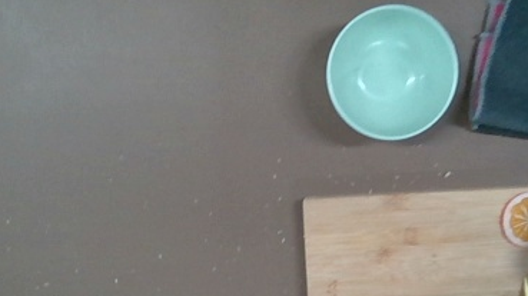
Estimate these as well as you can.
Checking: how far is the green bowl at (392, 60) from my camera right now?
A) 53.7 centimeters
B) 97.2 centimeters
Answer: A) 53.7 centimeters
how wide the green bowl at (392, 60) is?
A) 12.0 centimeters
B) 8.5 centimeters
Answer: A) 12.0 centimeters
